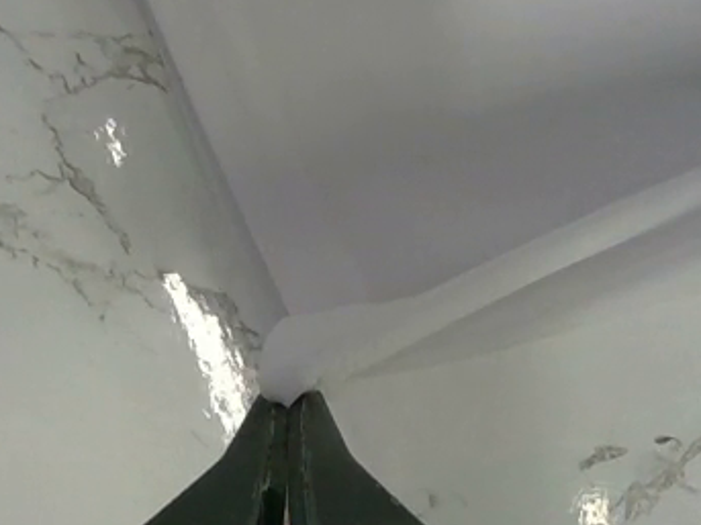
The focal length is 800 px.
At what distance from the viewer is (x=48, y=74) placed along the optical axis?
180 mm

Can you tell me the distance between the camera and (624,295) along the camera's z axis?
228 millimetres

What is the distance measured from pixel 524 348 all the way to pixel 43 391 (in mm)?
131

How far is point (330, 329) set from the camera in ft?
0.704

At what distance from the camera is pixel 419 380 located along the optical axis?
0.737 ft

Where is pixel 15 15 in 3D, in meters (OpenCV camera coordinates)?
(-0.074, -0.055, 0.175)

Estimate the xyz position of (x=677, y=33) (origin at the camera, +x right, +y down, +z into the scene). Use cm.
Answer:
(8.0, -5.6, 20.3)

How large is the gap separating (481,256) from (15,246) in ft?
0.390

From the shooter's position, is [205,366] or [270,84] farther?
[205,366]

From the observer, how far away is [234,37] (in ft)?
0.607

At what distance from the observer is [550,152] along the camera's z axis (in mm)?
208

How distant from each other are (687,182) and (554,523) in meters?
0.110

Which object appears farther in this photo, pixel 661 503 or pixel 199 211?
pixel 661 503

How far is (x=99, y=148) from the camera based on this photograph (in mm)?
188

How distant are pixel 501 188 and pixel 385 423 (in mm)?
73

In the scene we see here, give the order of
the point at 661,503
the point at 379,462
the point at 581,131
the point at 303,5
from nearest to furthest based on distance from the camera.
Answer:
the point at 303,5
the point at 581,131
the point at 379,462
the point at 661,503

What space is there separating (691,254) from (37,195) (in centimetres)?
17.4

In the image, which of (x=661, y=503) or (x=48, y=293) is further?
(x=661, y=503)

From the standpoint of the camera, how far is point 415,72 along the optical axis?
0.195 meters

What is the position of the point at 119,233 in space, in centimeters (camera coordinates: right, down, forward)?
(-5.7, -0.7, 19.5)

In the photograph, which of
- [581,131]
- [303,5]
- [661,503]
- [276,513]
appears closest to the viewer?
[276,513]

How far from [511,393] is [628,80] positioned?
0.293 ft

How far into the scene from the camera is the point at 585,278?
225 millimetres
